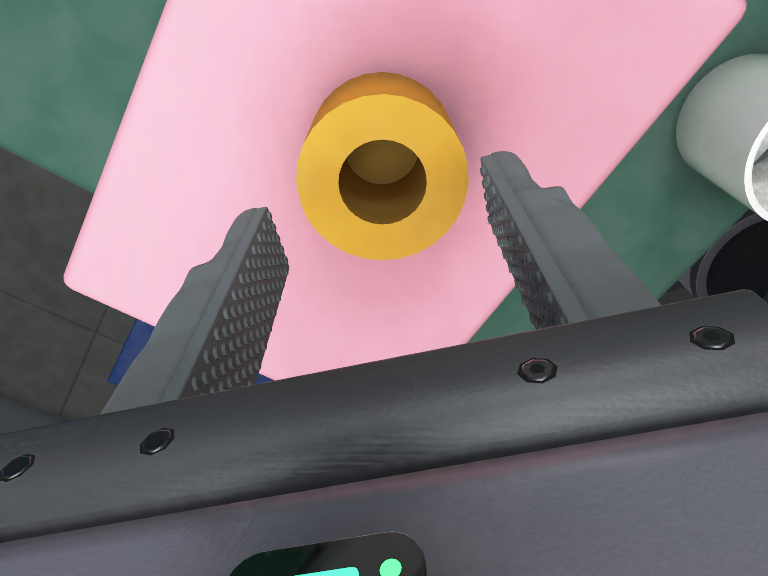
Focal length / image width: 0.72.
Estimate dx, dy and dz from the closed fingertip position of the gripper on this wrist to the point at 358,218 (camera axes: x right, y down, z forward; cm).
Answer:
(-0.9, -0.5, 4.9)

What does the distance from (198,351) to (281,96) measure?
17.5cm

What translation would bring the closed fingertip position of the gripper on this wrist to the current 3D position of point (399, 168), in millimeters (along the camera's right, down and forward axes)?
(9, -35, 90)

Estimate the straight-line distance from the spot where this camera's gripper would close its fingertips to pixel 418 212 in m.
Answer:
0.05

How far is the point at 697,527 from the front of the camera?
0.05 meters

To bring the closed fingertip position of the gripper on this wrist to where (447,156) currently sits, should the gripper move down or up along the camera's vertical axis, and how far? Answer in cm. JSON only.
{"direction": "up", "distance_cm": 2.8}

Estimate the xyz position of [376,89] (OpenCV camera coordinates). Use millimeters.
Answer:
(-3, -78, 217)

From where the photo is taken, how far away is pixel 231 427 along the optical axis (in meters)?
0.07

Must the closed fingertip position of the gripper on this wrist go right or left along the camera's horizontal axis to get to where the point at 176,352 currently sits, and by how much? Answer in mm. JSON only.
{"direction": "left", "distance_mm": 41}

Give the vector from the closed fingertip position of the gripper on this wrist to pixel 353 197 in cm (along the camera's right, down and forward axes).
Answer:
(-1.2, -1.6, 6.2)

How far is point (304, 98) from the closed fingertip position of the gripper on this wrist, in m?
0.10

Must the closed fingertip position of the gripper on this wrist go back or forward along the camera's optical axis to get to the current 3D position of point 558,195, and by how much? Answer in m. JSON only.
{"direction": "back", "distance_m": 0.049}

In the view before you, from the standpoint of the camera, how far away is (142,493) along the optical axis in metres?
0.07

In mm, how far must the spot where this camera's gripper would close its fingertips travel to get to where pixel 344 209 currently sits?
50

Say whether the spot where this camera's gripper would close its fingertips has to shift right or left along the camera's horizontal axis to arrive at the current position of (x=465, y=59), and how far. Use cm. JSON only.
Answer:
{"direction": "right", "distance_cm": 3.8}

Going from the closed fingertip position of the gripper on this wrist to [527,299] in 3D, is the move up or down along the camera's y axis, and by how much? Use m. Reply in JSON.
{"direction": "down", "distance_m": 0.027}

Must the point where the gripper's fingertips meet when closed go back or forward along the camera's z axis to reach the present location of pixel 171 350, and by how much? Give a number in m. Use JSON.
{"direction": "back", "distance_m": 0.070}

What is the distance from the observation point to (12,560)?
6.1 cm

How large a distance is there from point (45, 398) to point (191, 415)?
5.434 feet

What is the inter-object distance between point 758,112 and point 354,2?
0.24 meters
